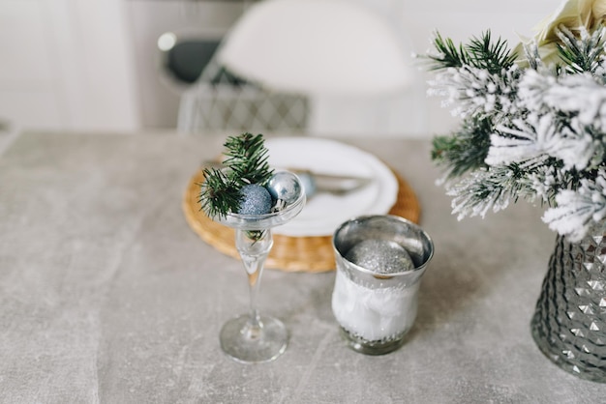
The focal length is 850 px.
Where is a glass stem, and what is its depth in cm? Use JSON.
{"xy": [254, 270], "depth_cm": 79.6}
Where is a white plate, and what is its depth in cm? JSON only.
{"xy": [335, 164], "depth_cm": 109.9}
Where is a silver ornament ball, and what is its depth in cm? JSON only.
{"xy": [380, 256], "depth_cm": 78.8}
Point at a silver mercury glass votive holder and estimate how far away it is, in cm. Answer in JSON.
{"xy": [378, 280], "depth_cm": 75.9}
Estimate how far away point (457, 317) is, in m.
0.86
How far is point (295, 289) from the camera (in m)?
0.89
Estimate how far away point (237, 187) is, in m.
0.73
